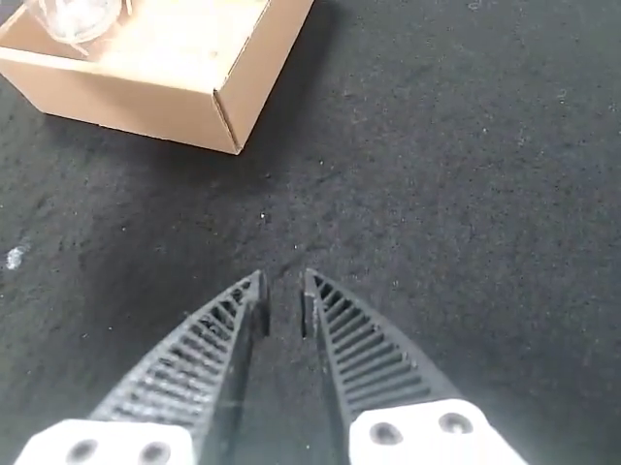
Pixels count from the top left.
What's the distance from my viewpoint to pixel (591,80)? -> 24.4 cm
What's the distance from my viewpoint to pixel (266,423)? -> 18.7 cm
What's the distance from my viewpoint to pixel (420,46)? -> 27.5 cm
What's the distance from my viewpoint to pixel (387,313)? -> 19.9 cm
